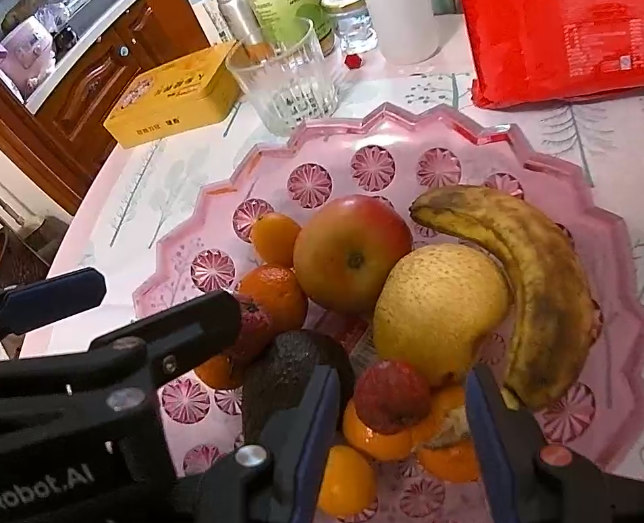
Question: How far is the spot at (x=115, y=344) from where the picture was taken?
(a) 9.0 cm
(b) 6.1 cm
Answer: (a) 9.0 cm

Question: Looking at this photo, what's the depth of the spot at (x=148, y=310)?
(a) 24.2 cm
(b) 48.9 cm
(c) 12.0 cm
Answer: (a) 24.2 cm

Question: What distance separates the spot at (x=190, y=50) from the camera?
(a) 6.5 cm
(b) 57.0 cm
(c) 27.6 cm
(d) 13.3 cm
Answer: (b) 57.0 cm

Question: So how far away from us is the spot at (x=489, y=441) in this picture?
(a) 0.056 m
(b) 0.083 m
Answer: (b) 0.083 m

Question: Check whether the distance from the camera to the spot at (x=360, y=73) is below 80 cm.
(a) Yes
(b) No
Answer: (a) Yes

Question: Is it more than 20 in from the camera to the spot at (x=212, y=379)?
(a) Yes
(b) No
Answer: (b) No

